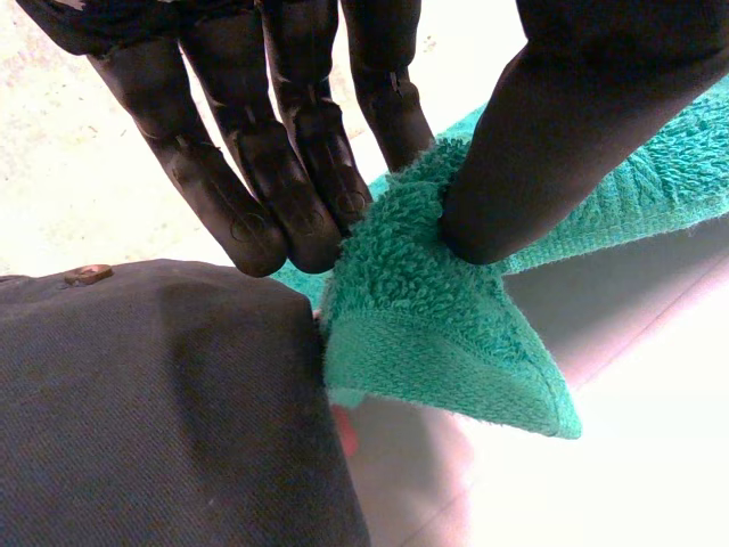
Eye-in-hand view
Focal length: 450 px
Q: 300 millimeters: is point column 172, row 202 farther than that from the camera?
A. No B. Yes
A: B.
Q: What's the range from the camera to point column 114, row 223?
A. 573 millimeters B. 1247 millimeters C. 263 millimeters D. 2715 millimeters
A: A.
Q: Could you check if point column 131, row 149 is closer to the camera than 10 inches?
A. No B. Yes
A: A.
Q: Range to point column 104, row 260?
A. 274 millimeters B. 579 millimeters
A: B.
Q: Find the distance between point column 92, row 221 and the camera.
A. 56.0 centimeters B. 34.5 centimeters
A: A.
